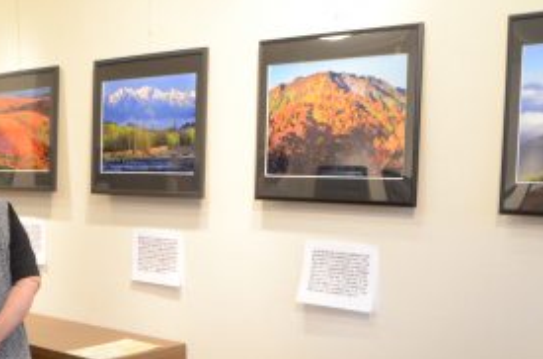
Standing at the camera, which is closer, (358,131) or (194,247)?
(358,131)

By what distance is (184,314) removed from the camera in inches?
133

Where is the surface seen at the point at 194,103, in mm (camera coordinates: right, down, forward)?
(-304, -296, 3285)

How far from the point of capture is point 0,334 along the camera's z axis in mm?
2605

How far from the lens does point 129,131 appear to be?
352cm

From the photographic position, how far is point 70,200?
153 inches

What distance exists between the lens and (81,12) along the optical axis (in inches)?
149

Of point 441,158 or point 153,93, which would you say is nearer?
point 441,158

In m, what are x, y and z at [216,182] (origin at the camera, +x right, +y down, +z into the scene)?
(-0.22, 0.01, 3.26)

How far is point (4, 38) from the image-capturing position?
421 centimetres

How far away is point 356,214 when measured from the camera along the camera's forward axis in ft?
9.35

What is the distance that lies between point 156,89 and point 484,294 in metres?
1.57

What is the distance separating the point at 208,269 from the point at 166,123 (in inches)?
24.2

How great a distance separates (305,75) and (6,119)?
6.16 ft

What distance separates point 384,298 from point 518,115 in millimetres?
727

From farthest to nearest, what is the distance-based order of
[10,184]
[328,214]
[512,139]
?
[10,184] → [328,214] → [512,139]

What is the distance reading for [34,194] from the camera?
4083 millimetres

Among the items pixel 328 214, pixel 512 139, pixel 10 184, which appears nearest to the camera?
pixel 512 139

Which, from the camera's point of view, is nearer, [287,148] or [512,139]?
[512,139]

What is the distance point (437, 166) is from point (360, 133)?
28 centimetres

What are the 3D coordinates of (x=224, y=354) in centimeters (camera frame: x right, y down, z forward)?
(-18, 69, 322)

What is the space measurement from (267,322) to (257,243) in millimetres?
297

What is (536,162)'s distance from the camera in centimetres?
242
